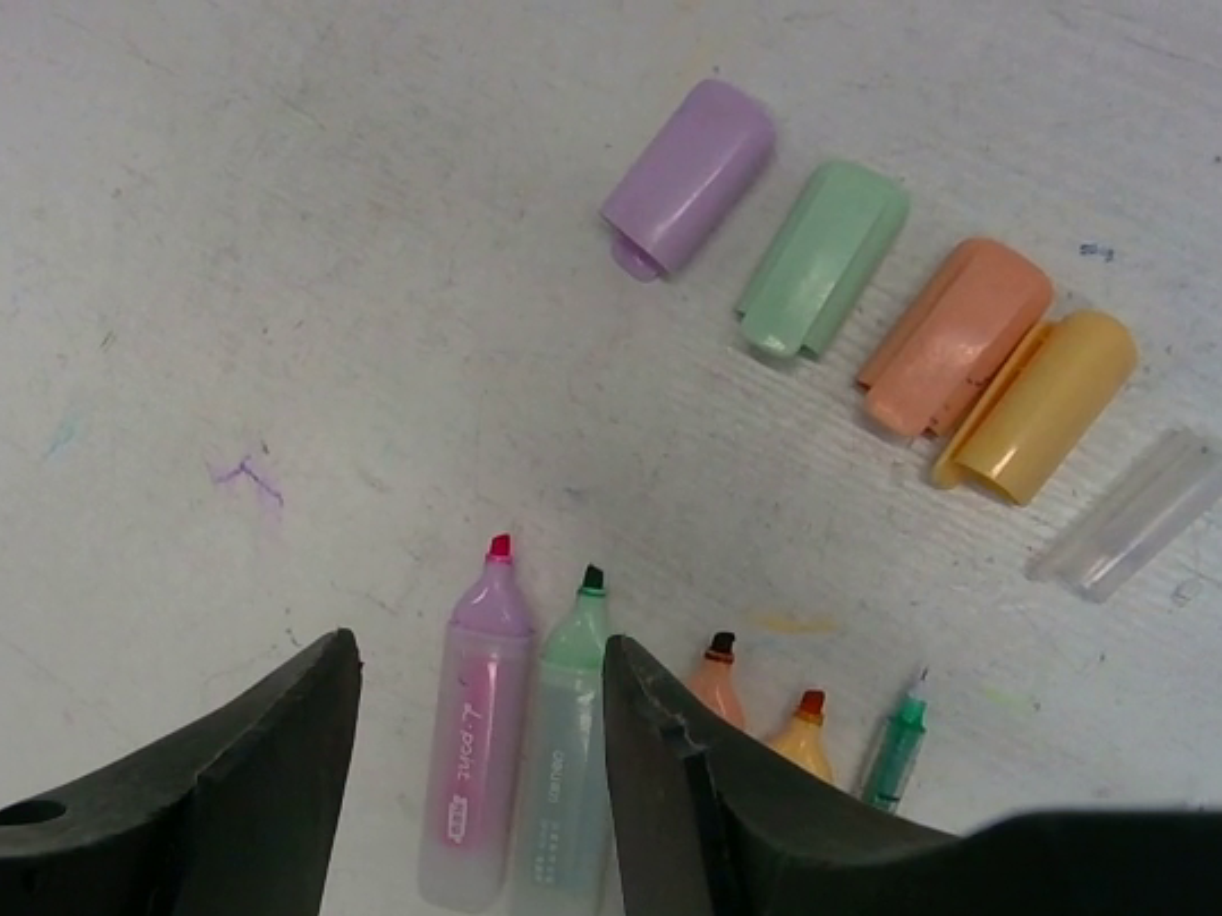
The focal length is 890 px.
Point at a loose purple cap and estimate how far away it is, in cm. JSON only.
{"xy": [685, 180], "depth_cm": 20.5}
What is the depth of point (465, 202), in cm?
23.8
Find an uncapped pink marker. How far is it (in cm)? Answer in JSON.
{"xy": [479, 738], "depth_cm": 23.2}
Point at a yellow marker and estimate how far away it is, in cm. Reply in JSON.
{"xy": [803, 731], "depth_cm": 21.2}
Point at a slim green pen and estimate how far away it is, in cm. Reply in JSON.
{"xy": [894, 749], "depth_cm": 20.8}
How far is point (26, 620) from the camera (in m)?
0.298
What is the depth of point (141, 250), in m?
0.272
